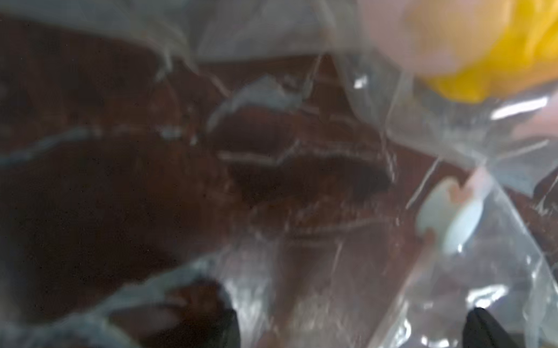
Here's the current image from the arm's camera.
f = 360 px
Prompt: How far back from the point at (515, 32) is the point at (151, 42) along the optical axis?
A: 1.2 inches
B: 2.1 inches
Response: A

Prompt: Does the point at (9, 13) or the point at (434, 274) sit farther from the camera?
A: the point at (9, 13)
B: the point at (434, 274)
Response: B

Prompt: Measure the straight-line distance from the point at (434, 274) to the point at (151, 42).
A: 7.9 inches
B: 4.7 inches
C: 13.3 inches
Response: B

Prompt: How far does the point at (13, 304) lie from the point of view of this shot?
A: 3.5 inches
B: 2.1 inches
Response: A

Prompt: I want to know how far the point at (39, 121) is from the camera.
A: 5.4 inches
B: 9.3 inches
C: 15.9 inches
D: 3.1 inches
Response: D

